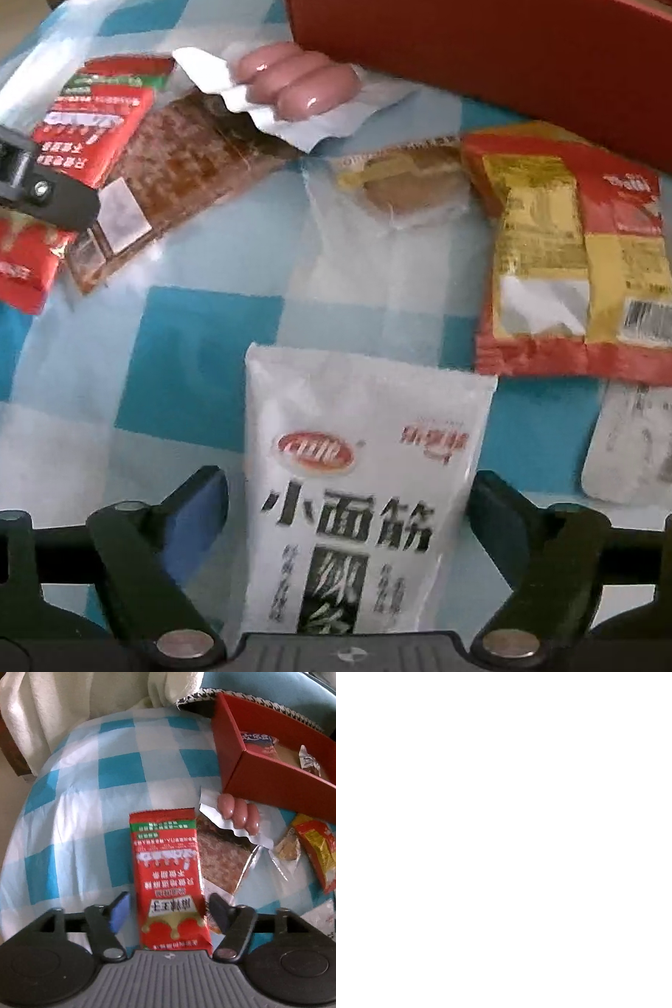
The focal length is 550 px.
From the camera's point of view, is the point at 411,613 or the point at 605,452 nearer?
the point at 411,613

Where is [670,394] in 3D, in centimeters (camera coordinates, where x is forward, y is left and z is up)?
(15.9, -11.1, -1.9)

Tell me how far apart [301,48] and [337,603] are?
0.238 m

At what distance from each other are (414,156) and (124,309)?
12.6cm

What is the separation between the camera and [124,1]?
30.1 cm

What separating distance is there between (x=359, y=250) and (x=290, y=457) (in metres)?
0.093

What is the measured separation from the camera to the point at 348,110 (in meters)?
0.219

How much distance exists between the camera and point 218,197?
0.691 feet

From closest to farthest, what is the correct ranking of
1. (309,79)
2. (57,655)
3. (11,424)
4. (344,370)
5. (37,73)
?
(57,655)
(344,370)
(11,424)
(309,79)
(37,73)

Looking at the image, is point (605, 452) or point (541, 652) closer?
point (541, 652)

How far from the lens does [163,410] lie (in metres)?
0.184

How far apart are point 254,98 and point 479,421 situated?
16.8 centimetres

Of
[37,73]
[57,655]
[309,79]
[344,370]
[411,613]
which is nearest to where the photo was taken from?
[57,655]

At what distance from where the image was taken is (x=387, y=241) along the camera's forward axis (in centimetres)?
19.9

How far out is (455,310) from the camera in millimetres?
184

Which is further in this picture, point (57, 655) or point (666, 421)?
point (666, 421)

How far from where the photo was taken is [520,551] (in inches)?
3.74

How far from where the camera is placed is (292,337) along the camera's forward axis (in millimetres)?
188

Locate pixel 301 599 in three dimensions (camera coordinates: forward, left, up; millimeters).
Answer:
(119, 8, -62)

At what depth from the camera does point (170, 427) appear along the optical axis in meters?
0.181

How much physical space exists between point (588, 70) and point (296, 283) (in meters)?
0.139

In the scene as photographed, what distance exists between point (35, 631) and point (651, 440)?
17.1 centimetres

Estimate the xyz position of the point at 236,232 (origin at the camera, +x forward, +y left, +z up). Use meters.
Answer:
(0.209, 0.038, 0.040)
